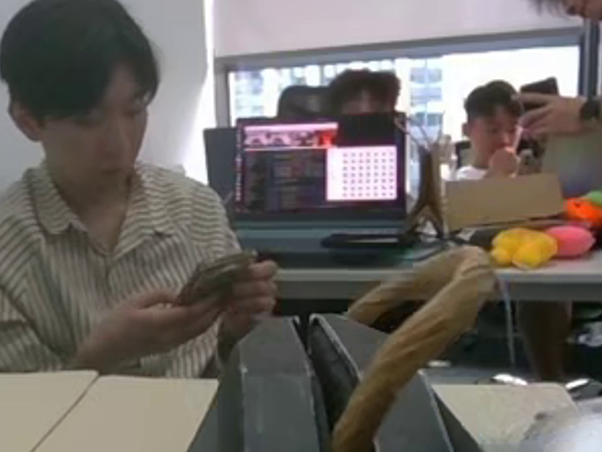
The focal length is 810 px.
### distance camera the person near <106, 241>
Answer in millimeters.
1038mm

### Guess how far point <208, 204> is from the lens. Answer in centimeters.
117.8cm

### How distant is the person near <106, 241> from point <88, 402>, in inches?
12.4in

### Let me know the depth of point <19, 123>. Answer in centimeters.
100.0cm

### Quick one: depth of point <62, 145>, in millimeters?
981mm

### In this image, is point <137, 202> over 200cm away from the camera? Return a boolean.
false

